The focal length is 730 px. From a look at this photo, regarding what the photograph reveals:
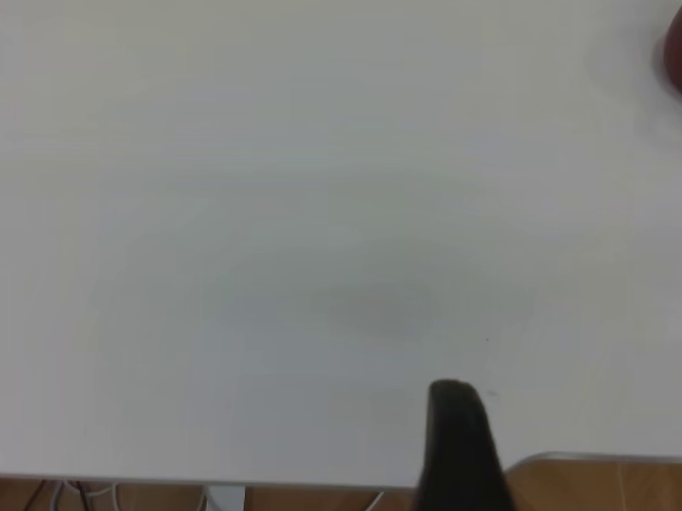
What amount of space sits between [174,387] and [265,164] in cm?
17.7

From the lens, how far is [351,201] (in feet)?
1.73

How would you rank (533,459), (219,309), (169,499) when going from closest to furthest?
(533,459) → (219,309) → (169,499)

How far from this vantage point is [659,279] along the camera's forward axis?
49.6 centimetres

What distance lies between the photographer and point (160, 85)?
1.880 feet

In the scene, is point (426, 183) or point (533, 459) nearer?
point (533, 459)

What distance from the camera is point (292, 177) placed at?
53.5cm

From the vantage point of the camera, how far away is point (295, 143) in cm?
54.8

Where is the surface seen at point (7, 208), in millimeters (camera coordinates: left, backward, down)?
(237, -523, -33)

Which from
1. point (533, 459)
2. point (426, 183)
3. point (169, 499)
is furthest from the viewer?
point (169, 499)

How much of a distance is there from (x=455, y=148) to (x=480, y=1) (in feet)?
0.49

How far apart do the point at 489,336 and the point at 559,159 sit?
6.00 inches

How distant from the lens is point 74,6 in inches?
24.01

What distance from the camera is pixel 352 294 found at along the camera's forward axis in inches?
19.39

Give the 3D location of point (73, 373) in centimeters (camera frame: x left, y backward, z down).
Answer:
(17.1, -46.8, 7.5)

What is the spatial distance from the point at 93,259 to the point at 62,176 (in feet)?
0.25

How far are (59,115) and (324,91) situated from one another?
0.664 ft

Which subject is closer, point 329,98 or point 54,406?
point 54,406

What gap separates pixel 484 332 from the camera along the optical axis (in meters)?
0.48

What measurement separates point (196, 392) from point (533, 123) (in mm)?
315

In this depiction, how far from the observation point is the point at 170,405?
45.8cm

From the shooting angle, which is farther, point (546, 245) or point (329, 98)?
point (329, 98)

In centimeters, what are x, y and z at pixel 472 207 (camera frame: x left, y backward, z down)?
(-9.4, -52.3, -3.5)
